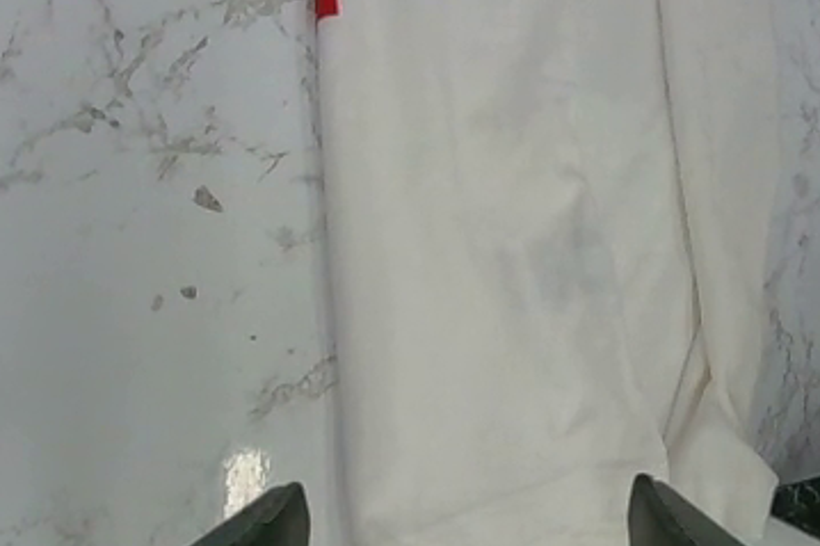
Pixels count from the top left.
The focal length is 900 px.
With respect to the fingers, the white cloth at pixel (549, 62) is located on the right.
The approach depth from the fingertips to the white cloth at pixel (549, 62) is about 283 mm.
